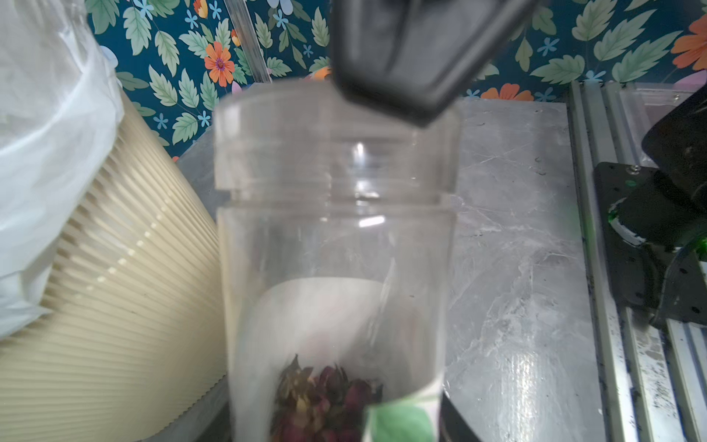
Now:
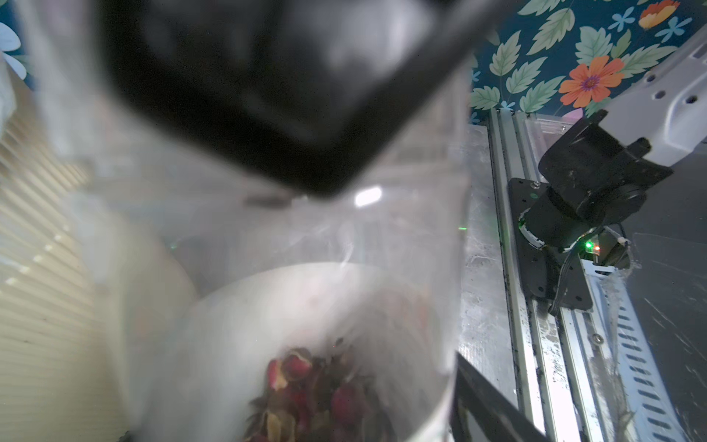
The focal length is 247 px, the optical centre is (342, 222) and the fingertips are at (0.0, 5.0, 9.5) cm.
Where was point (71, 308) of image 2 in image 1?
[163, 286]
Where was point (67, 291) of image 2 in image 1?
[161, 272]
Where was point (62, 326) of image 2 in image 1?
[157, 302]
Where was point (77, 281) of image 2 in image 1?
[168, 264]
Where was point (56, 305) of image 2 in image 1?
[153, 284]
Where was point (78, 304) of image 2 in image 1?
[168, 283]
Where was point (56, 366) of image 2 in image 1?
[154, 335]
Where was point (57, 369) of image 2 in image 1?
[155, 337]
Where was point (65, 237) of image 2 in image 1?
[158, 225]
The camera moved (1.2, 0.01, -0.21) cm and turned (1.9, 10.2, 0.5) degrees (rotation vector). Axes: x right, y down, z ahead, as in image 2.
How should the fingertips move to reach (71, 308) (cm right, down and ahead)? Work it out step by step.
Same point in image 1: (163, 286)
Lens distortion: small, but non-square pixels can throw off triangulation
Estimated depth ≈ 15.6 cm
Right of the camera ≈ -17.2 cm
Down from the camera ≈ 5.1 cm
From the fingertips = (right, down, depth) − fingertips = (-17.2, 5.1, 15.6) − (0.0, 5.0, 9.5) = (-17.2, 0.1, 6.1) cm
Between the fingers? no
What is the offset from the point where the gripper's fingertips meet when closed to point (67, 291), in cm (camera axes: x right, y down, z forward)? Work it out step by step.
Same point in image 1: (161, 272)
Lens distortion: small, but non-square pixels can throw off triangulation
Estimated depth ≈ 15.2 cm
Right of the camera ≈ -17.0 cm
Down from the camera ≈ 4.0 cm
From the fingertips = (right, down, depth) − fingertips = (-17.0, 4.0, 15.2) − (0.0, 5.0, 9.5) = (-17.0, -1.0, 5.7) cm
Between the fingers? no
